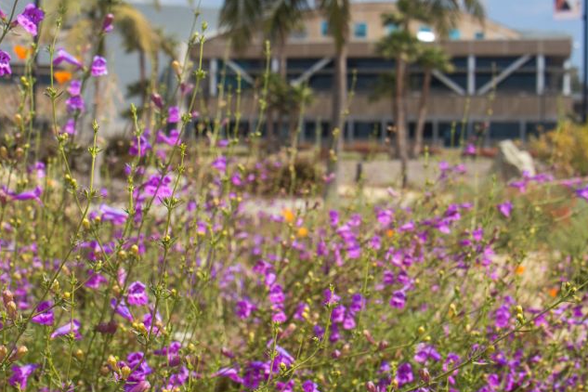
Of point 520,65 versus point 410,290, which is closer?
point 410,290

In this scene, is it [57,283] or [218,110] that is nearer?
[57,283]

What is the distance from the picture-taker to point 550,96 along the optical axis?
1951 inches

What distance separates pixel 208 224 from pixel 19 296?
0.80m

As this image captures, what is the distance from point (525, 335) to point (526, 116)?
50.7 metres

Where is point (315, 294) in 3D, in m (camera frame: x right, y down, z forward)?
(0.08, 0.34, 2.84)

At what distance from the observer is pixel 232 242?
3.53 metres

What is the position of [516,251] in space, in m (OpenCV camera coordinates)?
(0.79, 0.19, 2.83)

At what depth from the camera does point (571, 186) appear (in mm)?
3714

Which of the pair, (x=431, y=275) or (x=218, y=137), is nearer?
(x=431, y=275)

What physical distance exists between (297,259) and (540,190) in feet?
6.20

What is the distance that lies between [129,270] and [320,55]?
179 ft

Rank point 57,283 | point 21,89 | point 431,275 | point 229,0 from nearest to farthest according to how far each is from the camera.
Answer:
point 57,283, point 21,89, point 431,275, point 229,0

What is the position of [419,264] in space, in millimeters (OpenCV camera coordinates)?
(451, 245, 2898)

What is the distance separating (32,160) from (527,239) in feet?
7.91

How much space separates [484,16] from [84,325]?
1834cm

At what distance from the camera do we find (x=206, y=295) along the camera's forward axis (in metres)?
2.70

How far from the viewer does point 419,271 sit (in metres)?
2.81

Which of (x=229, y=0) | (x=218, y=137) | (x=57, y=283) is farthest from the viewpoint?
(x=229, y=0)

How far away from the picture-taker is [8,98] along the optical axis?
429 centimetres

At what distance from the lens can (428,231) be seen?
10.5ft

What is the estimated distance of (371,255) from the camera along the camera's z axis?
2.51 m

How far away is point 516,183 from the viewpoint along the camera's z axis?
343cm
